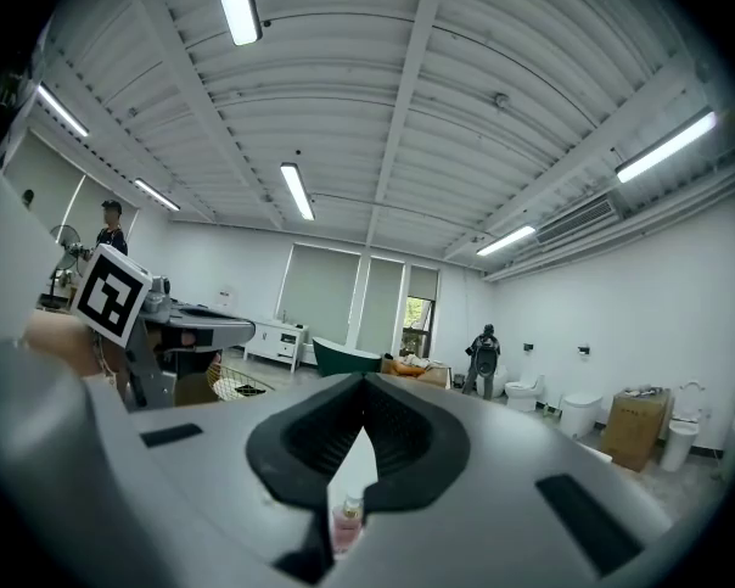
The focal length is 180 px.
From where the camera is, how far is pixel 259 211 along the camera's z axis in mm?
3187

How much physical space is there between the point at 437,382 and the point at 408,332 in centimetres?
163.5

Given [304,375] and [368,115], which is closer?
[368,115]

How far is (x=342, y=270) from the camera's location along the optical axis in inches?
150.68

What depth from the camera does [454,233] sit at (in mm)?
2966

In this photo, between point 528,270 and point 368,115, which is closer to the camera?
point 368,115

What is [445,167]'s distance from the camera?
5.437 feet

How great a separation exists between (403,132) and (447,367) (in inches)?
114.31

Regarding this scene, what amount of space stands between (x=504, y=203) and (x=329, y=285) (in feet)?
10.956

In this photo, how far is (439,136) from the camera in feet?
4.292

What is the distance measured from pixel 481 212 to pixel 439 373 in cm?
236.5

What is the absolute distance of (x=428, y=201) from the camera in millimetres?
2290

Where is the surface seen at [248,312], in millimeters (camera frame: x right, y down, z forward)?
(-2478, 396, 3469)

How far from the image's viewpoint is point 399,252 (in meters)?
3.951

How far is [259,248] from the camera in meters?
3.652

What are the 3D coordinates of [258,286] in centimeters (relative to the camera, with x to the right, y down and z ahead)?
(-229.6, -14.1, 355.8)

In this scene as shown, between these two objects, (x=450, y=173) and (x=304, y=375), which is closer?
(x=450, y=173)

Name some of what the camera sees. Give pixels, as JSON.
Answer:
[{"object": "bottle", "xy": [346, 522]}]
